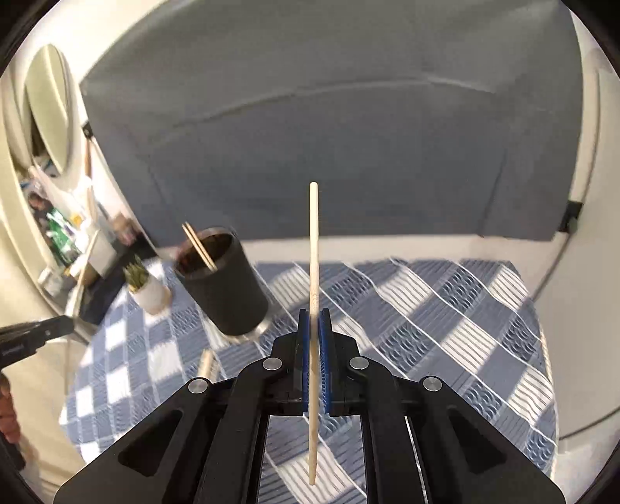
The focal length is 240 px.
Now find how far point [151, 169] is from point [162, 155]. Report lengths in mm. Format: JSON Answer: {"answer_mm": 65}
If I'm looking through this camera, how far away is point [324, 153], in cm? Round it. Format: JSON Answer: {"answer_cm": 39}
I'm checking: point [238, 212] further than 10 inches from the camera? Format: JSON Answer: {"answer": true}
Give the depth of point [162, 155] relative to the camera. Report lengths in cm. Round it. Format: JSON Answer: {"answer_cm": 44}
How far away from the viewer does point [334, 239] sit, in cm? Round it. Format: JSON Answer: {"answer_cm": 52}
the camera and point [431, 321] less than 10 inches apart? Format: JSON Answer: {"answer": false}
